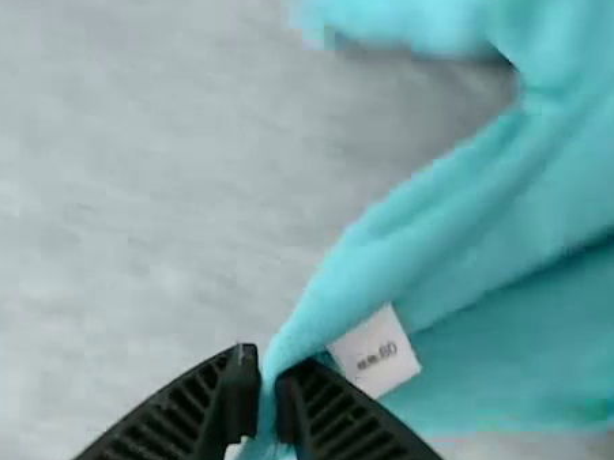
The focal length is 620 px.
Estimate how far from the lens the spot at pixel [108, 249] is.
26.1 cm
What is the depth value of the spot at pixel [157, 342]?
24.5 cm
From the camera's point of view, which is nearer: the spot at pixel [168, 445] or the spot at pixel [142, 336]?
The spot at pixel [168, 445]
